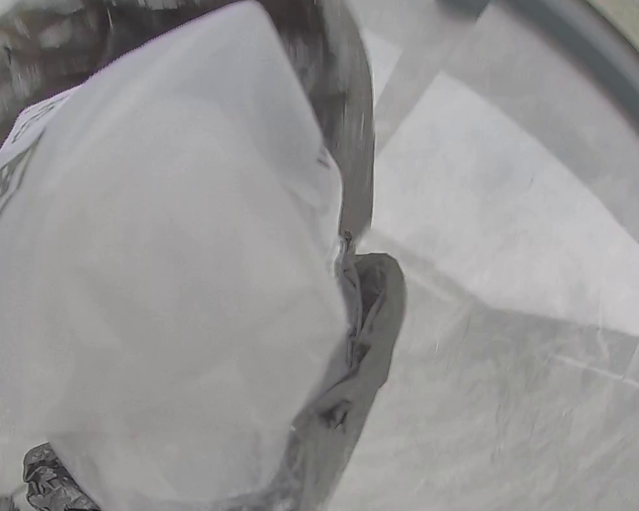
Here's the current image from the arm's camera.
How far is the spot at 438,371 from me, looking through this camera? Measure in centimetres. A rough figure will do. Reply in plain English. The spot at 438,371 has a depth from the camera of 39 cm.
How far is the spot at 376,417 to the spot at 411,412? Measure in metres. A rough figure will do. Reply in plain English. Straight-line distance, the spot at 376,417 to the spot at 411,412: 0.04 m.
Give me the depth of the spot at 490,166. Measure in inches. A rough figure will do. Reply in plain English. Measured from the camera, the spot at 490,166 is 16 in away.
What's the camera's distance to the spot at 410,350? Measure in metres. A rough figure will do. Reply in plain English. From where the picture was taken, the spot at 410,350 is about 0.39 m away.
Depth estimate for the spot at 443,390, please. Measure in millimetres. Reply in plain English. The range from the camera to the spot at 443,390 is 395 mm.
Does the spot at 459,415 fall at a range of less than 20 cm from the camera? No.
